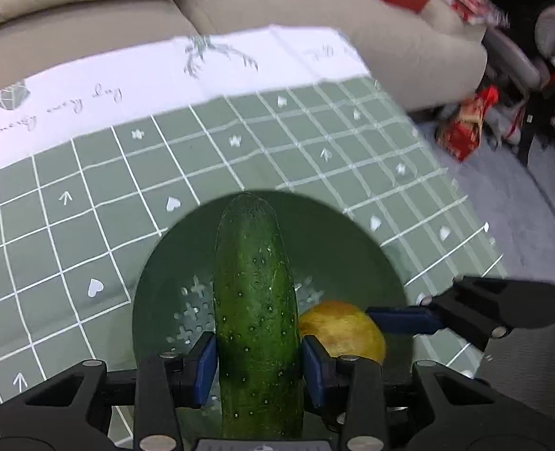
Between the cucumber @ (257,302) and the point at (131,73), the one that comes first in depth is the cucumber @ (257,302).
The Euclidean distance from the cucumber @ (257,302) to the point at (79,179) measures 0.265 m.
The picture puts the point at (310,260) at a depth of 0.298 m.
For the point at (222,9) versus the point at (13,260), closer to the camera is the point at (13,260).
A string stretched from the point at (310,260) to the point at (131,73) would measure 0.332 m.
The point at (13,260) and the point at (222,9) are 0.527 m apart.
Straight-line distance, the point at (258,6) to the point at (543,247): 1.388 m.
